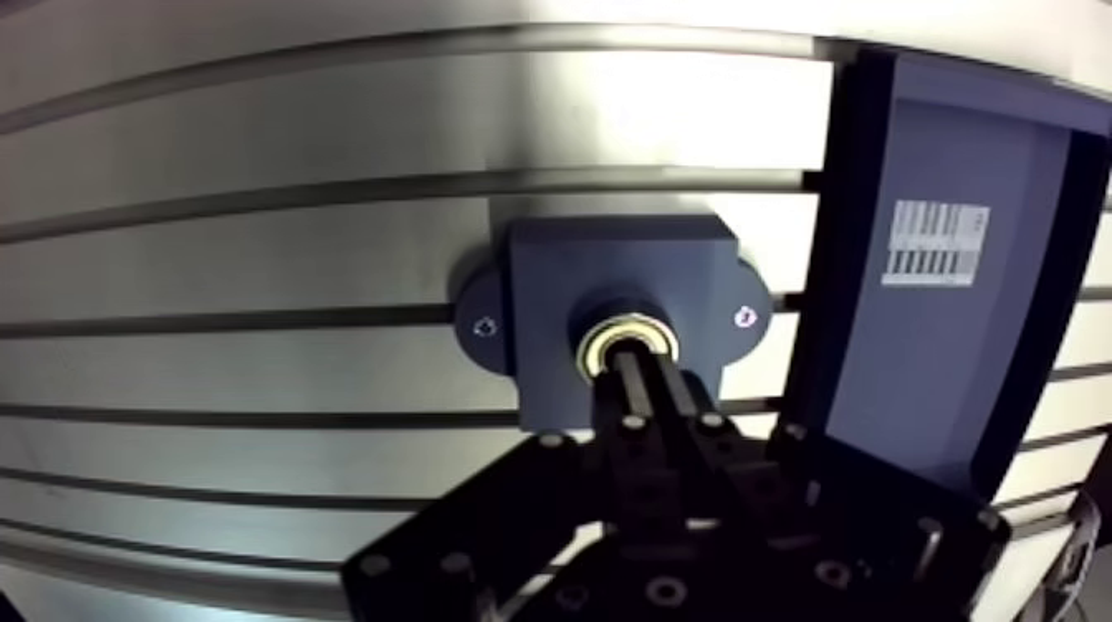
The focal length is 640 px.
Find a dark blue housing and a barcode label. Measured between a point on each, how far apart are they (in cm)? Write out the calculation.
Dark blue housing: pixel (546, 273), depth ≈ 20.4 cm
Barcode label: pixel (939, 245), depth ≈ 21.8 cm
Difference across the image ≈ 16.1 cm
Depth difference = 21.8 − 20.4 = 1.4 cm
Total distance = √(difference across the image² + depth difference²) = √(16.1² + 1.4²) = 16.2 cm
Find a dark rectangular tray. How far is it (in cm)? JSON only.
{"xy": [927, 397], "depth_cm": 25.5}
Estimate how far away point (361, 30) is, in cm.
18.8
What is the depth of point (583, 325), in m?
0.210
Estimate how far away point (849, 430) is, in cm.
26.1
